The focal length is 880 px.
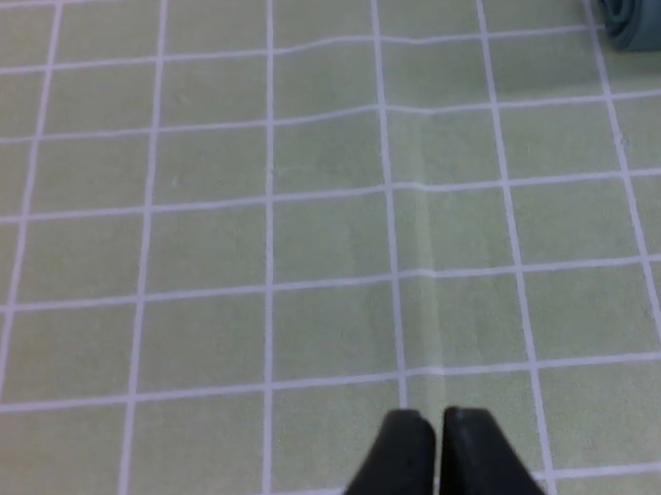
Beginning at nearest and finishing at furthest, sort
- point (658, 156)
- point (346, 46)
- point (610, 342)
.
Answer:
point (610, 342)
point (658, 156)
point (346, 46)

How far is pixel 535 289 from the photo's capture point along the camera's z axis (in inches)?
12.68

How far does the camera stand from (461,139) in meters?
0.359

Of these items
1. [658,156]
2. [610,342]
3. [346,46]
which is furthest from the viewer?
[346,46]

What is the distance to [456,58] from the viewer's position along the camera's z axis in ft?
1.248

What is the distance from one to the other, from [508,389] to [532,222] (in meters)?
0.069

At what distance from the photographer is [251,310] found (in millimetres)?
331

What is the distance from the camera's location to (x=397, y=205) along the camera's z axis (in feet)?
1.134

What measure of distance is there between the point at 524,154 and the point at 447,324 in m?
0.082

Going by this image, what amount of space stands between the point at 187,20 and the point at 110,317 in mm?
148

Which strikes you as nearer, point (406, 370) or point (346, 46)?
point (406, 370)

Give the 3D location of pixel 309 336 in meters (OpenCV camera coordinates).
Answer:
(-0.007, 0.032, 0.324)

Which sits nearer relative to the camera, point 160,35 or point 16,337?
point 16,337

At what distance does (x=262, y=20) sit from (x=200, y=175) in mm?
86

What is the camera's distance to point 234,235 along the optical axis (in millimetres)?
349

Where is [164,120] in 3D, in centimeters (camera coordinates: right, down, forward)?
(-6.9, -5.3, 38.1)

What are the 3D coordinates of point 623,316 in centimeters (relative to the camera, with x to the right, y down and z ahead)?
(10.6, 2.5, 31.3)

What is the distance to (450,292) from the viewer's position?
1.067ft

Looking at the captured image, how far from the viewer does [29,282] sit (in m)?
0.349

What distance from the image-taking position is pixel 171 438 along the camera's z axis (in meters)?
0.311

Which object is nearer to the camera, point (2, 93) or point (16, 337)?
point (16, 337)

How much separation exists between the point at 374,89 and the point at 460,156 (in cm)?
5.0

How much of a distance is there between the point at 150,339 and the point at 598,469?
165mm
